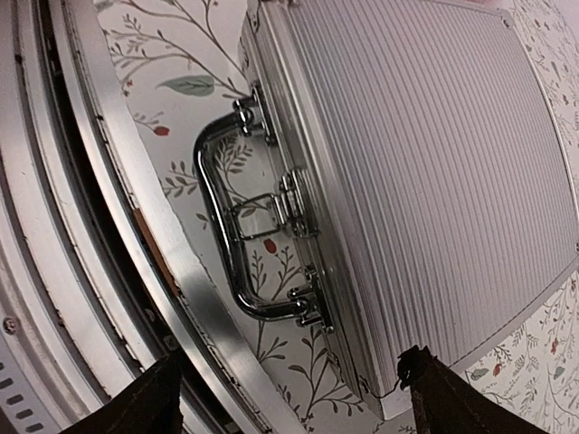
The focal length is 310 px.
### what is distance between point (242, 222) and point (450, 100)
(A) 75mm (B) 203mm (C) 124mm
(C)

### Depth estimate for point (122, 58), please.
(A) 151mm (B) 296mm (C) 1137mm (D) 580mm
(A)

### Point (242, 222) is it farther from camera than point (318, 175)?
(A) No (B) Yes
(B)

